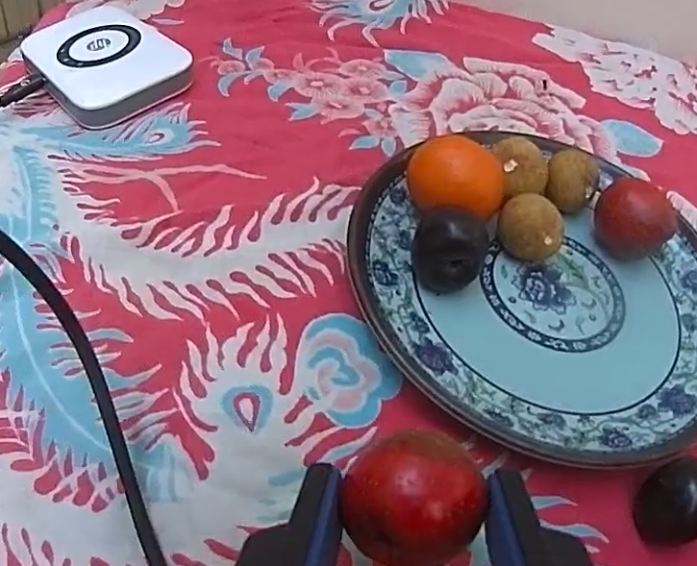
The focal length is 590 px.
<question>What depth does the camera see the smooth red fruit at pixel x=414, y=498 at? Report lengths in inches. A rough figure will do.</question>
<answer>Looks like 4 inches.</answer>
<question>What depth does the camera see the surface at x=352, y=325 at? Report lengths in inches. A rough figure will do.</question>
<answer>Looks like 7 inches.</answer>
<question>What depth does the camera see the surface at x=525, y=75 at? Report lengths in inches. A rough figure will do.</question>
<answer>Looks like 12 inches.</answer>
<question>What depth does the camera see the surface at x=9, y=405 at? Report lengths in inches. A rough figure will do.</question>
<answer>Looks like 6 inches.</answer>
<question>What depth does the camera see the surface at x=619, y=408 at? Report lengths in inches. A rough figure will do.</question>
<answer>Looks like 7 inches.</answer>
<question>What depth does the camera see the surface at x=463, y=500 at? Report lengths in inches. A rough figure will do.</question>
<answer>Looks like 4 inches.</answer>
